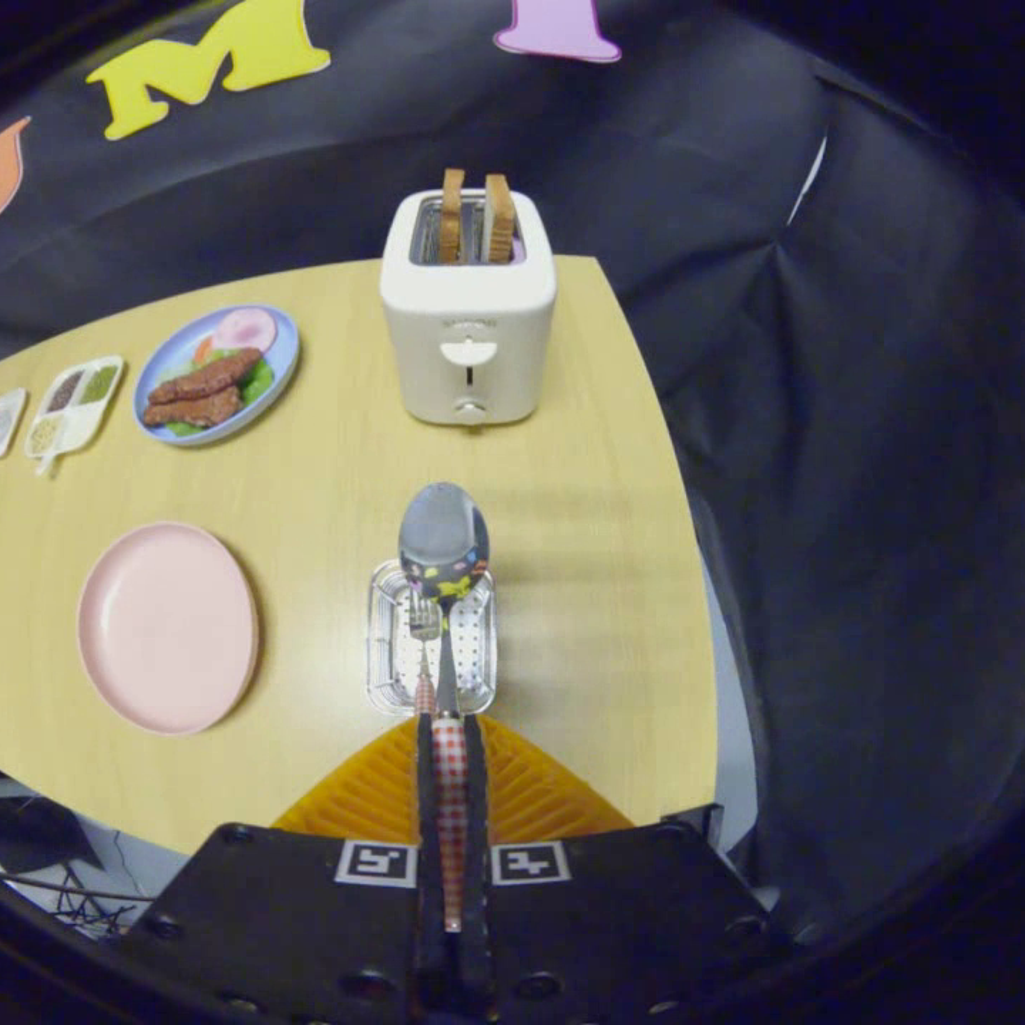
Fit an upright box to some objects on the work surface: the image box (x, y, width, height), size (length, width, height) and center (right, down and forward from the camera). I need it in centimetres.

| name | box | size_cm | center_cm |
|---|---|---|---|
| white toaster | [379, 189, 178, 237] | [22.8, 12.3, 17.5] | [-4.0, -20.9, 37.7] |
| pink plate | [77, 522, 181, 213] | [21.9, 20.7, 1.7] | [-30.9, 11.7, 30.3] |

